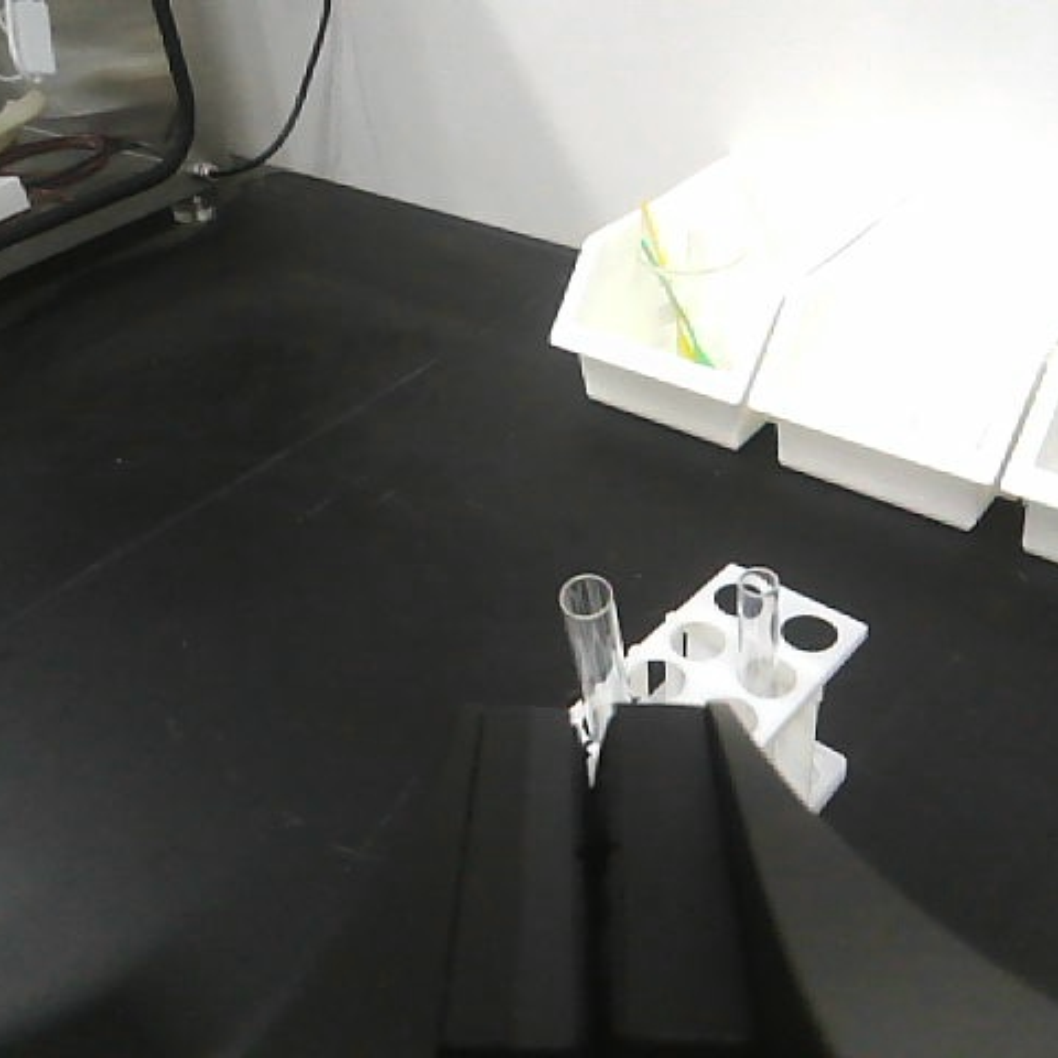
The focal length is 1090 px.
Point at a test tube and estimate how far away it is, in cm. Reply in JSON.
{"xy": [757, 589], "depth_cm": 41.0}
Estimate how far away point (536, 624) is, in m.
0.647
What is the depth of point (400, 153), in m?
1.126
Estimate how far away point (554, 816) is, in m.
0.095
